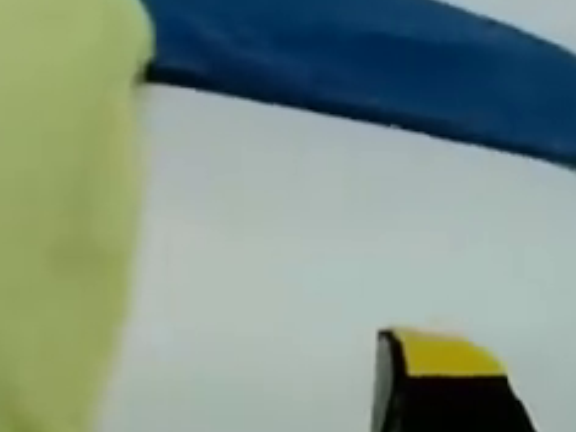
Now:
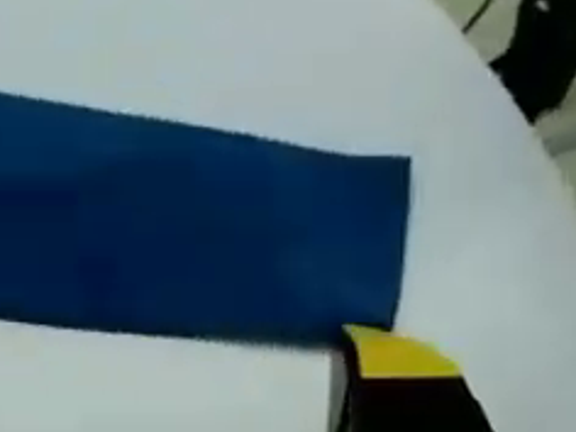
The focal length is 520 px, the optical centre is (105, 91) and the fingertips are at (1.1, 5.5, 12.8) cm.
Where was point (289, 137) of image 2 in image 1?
[575, 53]
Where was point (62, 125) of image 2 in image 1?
[430, 10]
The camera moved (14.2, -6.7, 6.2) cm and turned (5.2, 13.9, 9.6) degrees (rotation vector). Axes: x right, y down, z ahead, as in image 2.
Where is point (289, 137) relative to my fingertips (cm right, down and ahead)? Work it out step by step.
Match in image 1: (575, 53)
Lens distortion: too large to triangulate
Estimated depth ≈ 22.2 cm
Right of the camera ≈ 8.2 cm
Down from the camera ≈ 2.1 cm
Offset = (right, down, depth) - fingertips = (8.2, 2.1, 22.2) - (1.1, 5.5, 12.8) = (7.1, -3.4, 9.4) cm
If I closed now, would that point be between the fingertips? no
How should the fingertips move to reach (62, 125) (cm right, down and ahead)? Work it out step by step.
Match in image 1: (430, 10)
Lens distortion: too large to triangulate
Estimated depth ≈ 24.9 cm
Right of the camera = (x - centre x) × depth / focal length = (62 - 105) × 24.9 / 520 = -2.1 cm
Down from the camera = (y - centre y) × depth / focal length = (125 - 91) × 24.9 / 520 = 1.6 cm
Offset = (right, down, depth) - fingertips = (-2.1, 1.6, 24.9) - (1.1, 5.5, 12.8) = (-3.2, -3.9, 12.1) cm
If I closed now, would that point be between the fingertips? no
